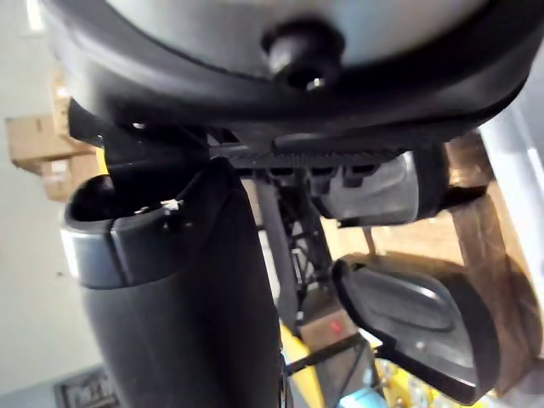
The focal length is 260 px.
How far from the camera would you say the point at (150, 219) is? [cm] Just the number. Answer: 5.6
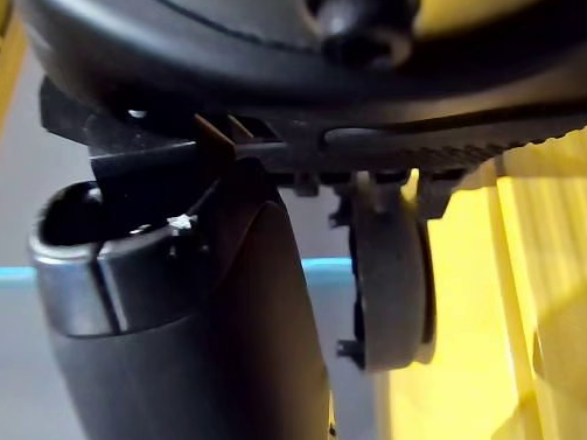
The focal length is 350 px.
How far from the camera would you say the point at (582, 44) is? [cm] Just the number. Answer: 4.6
